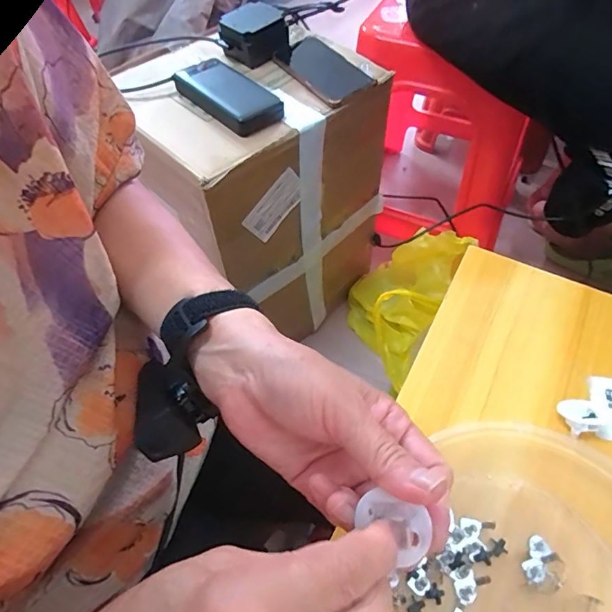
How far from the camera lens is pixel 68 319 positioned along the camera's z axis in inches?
10.38

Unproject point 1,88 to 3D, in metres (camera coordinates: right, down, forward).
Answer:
(-0.133, -0.095, 0.198)

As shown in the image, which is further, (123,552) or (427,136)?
(427,136)

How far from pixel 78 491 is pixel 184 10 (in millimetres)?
1402

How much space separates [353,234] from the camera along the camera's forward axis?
94.6 cm

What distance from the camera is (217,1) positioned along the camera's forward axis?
1376mm

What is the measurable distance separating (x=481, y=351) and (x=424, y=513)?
19.9 cm

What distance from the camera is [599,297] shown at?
38.4 cm

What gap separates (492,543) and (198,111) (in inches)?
22.40

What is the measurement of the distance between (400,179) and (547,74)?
1.954 ft

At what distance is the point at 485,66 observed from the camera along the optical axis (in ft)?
2.08

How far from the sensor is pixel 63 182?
0.24 m

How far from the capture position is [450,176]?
1.20 metres

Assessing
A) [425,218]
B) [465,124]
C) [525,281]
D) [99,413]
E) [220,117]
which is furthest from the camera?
[465,124]

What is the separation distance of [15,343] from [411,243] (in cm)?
66.8

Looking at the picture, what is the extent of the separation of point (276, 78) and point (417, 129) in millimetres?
639

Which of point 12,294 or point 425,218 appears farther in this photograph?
point 425,218

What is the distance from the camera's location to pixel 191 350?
26.2cm

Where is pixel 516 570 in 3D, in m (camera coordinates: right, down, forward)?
(0.128, 0.161, 0.277)

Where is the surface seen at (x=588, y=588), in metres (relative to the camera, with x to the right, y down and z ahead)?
(0.167, 0.167, 0.269)

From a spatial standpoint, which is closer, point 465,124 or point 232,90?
point 232,90

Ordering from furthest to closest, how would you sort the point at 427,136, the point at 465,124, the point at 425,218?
the point at 427,136 → the point at 465,124 → the point at 425,218

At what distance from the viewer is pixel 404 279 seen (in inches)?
33.10
